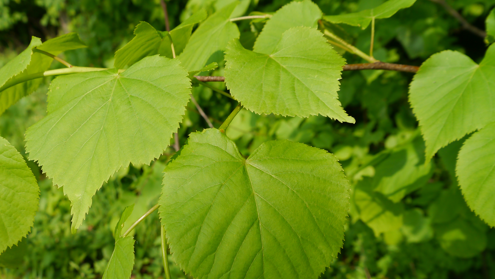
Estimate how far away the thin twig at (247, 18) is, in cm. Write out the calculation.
Endpoints: (229, 19), (271, 15)
Actual size: about 3.3 cm
Size in the image = sqrt((271 - 229)^2 + (19 - 15)^2) = 42 px
Focal length: about 540 px
Distance = focal length * actual size / size in the image = 540 * 3.3 / 42 = 42.4 cm
